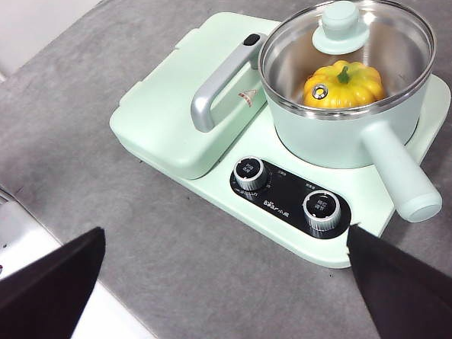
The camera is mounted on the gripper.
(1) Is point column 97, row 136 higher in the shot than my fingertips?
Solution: yes
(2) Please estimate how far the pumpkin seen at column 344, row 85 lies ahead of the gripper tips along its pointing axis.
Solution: 24.6 centimeters
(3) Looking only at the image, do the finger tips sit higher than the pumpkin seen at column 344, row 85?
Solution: no
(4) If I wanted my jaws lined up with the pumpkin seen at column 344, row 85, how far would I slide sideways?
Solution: 12.1 centimeters to the right
